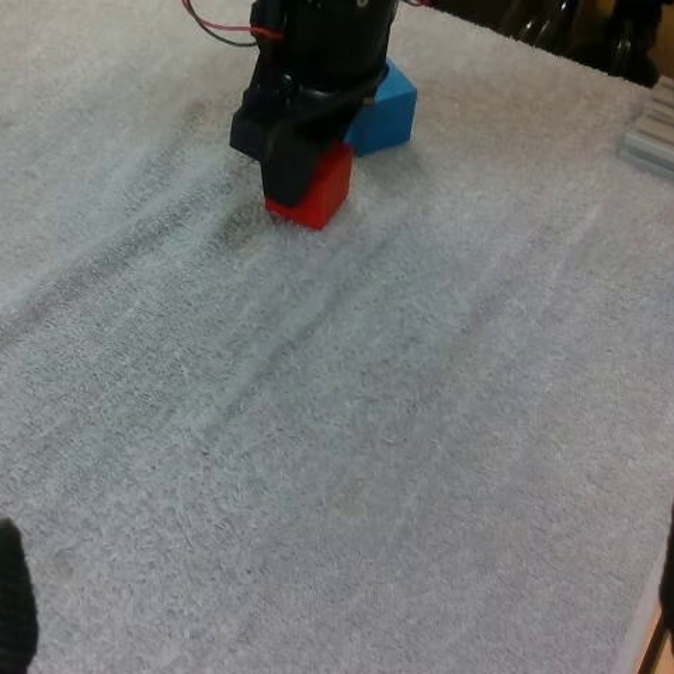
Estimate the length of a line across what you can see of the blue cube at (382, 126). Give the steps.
Physical span ≈ 5.3 cm
Endpoints: (366, 155), (409, 81)
Span in the image = sqrt((409 - 366)^2 + (155 - 81)^2) = 86 px
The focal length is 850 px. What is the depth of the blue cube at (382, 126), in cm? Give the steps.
Distance from the camera = focal length * physical span / span in the image = 850 * 5.3 / 86 = 52.4 cm
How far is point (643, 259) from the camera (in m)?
0.51
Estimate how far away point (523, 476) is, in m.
0.42
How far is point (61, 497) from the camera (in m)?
0.40
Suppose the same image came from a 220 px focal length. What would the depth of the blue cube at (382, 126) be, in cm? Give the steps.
Distance from the camera = focal length * physical span / span in the image = 220 * 5.3 / 86 = 13.6 cm
